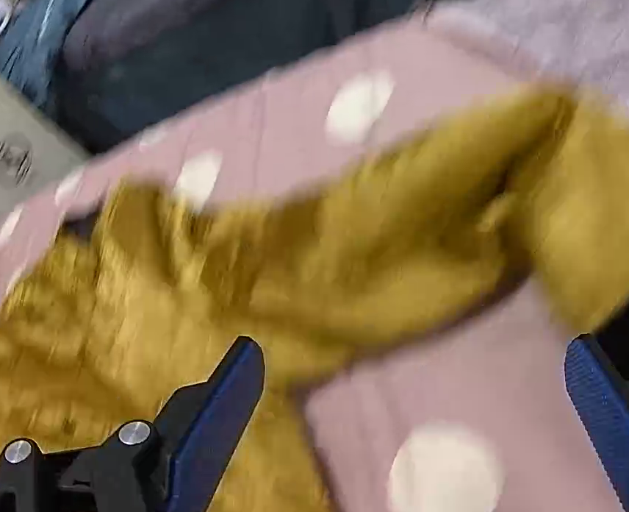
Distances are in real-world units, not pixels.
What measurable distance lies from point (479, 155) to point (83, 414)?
41.9 centimetres

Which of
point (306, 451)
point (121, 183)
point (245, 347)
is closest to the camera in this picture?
point (245, 347)

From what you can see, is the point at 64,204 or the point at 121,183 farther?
the point at 64,204

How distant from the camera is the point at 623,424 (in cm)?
7.1

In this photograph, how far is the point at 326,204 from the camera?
0.956 ft

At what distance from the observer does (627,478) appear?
0.067m

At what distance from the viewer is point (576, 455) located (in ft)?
0.677

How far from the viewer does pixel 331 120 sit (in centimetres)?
42.8

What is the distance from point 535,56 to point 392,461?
33.2 centimetres

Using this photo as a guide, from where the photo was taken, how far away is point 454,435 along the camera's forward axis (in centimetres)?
25.2

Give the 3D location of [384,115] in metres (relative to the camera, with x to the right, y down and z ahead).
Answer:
(0.061, -0.128, 0.392)

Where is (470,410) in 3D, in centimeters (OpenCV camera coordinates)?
(9.2, 9.7, 25.4)

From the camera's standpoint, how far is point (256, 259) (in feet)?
1.072

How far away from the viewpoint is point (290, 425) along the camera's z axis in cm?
30.3

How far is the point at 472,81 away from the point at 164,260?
31.5 centimetres

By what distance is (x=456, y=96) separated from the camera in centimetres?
35.2

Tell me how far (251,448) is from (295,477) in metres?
0.039

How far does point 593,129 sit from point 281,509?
311mm

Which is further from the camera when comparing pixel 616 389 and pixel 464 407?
pixel 464 407

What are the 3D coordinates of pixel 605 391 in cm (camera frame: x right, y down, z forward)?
(6.3, 3.2, 8.2)

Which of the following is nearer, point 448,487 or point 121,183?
point 448,487

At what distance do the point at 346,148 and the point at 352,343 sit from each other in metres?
0.184

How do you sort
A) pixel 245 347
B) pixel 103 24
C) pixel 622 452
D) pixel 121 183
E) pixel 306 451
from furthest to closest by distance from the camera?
pixel 103 24 > pixel 121 183 > pixel 306 451 > pixel 245 347 > pixel 622 452
